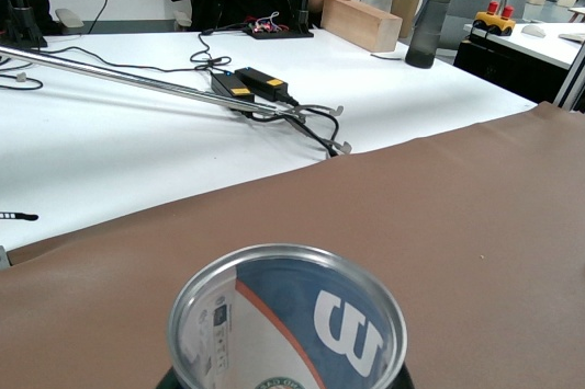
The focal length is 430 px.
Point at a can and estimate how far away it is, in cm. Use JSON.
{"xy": [288, 338], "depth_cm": 18.1}
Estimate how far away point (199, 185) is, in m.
0.55
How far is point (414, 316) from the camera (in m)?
0.43
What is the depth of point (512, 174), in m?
0.71
